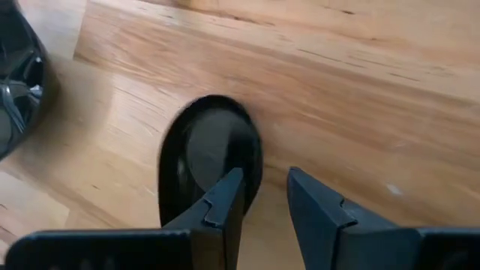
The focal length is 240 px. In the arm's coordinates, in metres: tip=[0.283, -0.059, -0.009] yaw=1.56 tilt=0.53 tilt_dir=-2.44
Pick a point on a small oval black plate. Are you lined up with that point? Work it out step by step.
Small oval black plate: at (210, 162)
Spot straight below the gripper: (269, 175)
Error right in the picture ≈ -0.029 m
Error up in the picture ≈ 0.005 m
Picture right, in the arm's axes = (cos(yaw), sin(yaw)) = (cos(1.56), sin(1.56)) = (0.011, 1.000)
Picture up, in the arm's axes = (-sin(yaw), cos(yaw)) = (-1.000, 0.011)
Move = error right × picture right + error up × picture up = -0.029 × (0.011, 1.000) + 0.005 × (-1.000, 0.011) = (-0.005, -0.029) m
New position = tip + move = (0.283, -0.059) + (-0.005, -0.029) = (0.278, -0.088) m
Distance to move = √((-0.005)² + (-0.029)²) = 0.029 m
Lined up (within 0.02 m)? 0.029 ≥ 0.02, so no
